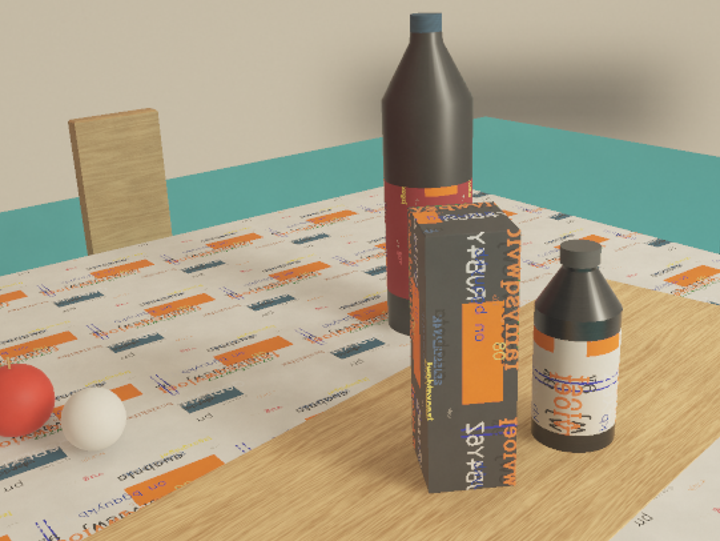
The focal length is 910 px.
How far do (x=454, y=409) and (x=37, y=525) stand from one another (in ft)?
1.002

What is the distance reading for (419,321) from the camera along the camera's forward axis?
640mm

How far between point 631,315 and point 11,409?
1.990 feet

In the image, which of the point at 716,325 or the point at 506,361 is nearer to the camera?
the point at 506,361

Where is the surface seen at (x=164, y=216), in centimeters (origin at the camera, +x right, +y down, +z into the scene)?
(-46.8, -12.9, 217.8)

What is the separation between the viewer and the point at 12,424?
2.413 ft

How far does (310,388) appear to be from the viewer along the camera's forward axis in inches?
32.49

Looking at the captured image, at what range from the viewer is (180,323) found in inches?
38.59

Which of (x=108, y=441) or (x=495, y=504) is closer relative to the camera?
(x=495, y=504)

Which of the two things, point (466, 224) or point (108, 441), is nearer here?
point (466, 224)

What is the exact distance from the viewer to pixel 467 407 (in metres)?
0.638

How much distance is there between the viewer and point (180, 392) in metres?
0.828

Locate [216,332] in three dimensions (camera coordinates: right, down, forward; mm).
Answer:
(-150, 65, 953)

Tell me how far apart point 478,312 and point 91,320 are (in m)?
0.536

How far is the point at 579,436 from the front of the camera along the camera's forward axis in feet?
2.292

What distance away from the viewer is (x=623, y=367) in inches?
33.00

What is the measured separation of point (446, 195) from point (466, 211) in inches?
9.05
